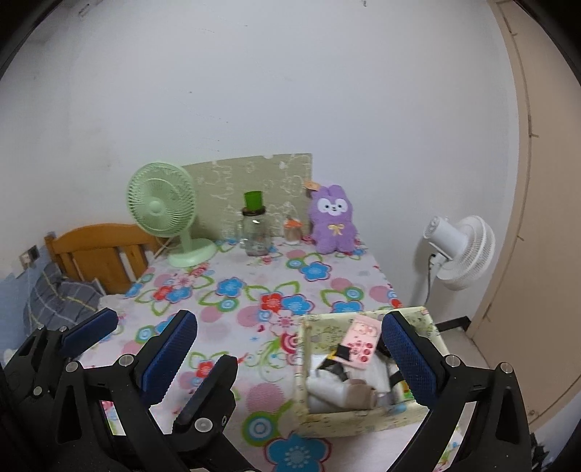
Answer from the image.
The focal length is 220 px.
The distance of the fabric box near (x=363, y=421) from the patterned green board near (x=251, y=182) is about 70.0 centimetres.
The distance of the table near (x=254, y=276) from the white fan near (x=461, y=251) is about 68.6 centimetres.
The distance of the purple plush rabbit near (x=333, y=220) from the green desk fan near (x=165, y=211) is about 46.5 centimetres.
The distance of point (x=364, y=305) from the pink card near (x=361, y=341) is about 22.2 centimetres.
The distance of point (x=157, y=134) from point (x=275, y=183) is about 46.7 centimetres.
